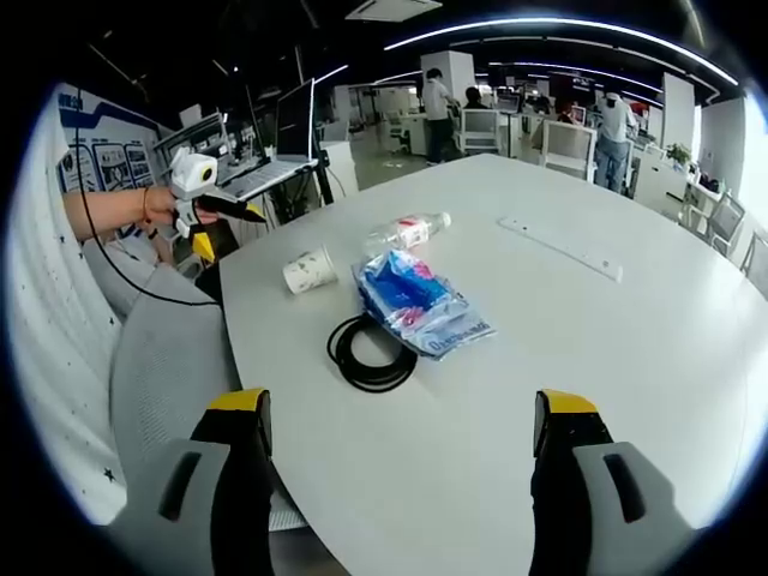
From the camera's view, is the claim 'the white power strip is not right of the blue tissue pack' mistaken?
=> Yes.
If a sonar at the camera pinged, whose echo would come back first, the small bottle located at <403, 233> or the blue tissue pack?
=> The blue tissue pack.
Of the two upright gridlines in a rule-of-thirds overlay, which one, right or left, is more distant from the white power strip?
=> Left.
